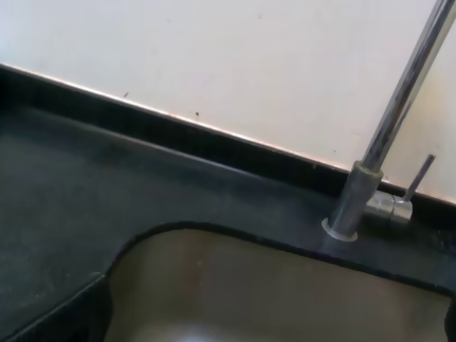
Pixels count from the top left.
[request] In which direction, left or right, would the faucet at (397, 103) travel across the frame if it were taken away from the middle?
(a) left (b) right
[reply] b
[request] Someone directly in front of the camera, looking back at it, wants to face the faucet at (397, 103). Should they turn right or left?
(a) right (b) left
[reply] b
